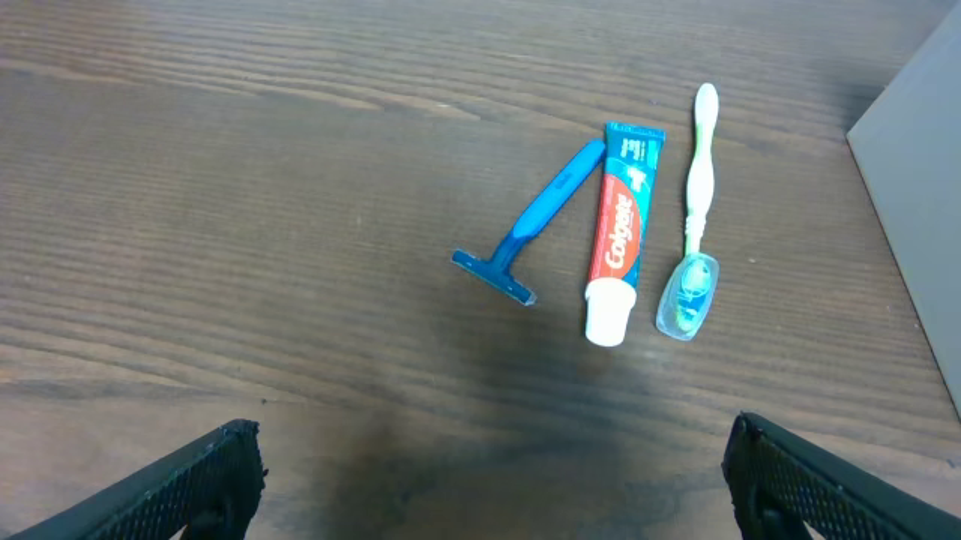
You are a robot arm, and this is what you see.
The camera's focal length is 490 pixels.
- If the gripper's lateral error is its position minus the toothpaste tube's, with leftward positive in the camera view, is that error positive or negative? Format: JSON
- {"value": "positive"}
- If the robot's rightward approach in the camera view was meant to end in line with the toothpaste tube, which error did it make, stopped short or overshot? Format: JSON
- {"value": "stopped short"}
